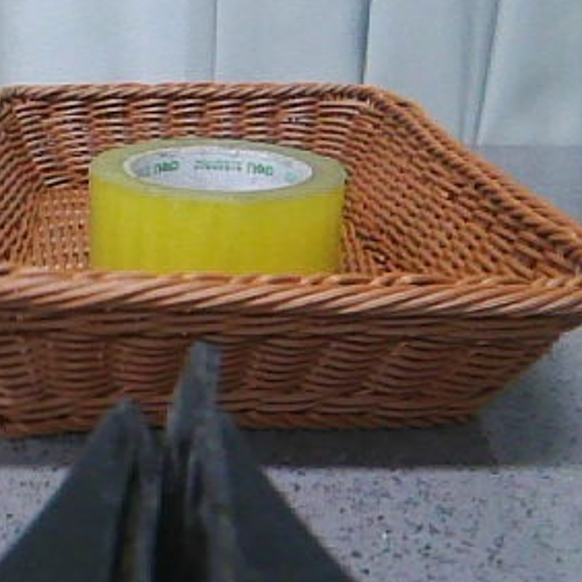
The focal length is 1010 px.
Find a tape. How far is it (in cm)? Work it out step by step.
Pixel: (215, 209)
Opposite edges: (89, 207), (343, 207)
Apparent span = 343 - 89 = 254 px
Real span: about 10.6 cm
Distance = focal length * real span / apparent span = 1010 * 10.6 / 254 = 42.1 cm
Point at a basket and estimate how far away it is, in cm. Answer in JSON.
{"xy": [246, 345], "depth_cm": 30.7}
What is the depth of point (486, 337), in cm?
30.8
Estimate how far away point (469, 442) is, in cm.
34.4
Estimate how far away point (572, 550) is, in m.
0.29
